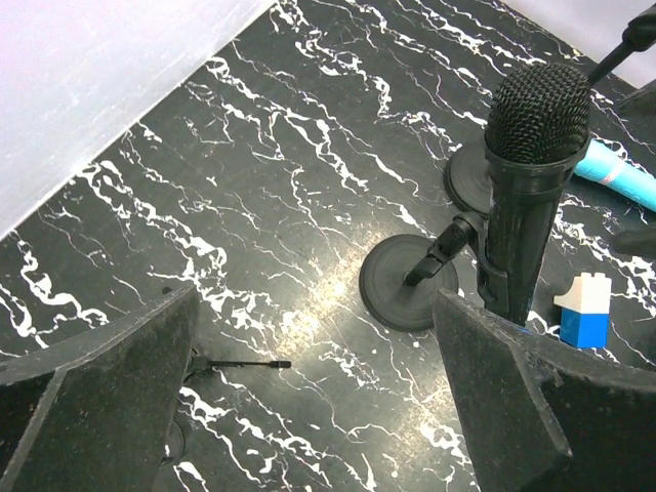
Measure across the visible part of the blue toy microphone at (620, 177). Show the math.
Actual size ≈ 3.6 cm
Endpoints: (615, 190), (628, 163)
Size in pixels = √((628 − 615)² + (190 − 163)²) = 30 px
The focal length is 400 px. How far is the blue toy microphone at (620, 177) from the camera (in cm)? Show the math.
Distance = focal length × actual size / size in pixels = 400 × 3.6 / 30 = 48.0 cm
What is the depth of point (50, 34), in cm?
36.9
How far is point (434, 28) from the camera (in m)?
0.588
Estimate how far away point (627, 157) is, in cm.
54.3
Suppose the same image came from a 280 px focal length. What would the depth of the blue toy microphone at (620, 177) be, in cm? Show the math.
Distance = focal length × actual size / size in pixels = 280 × 3.6 / 30 = 33.6 cm
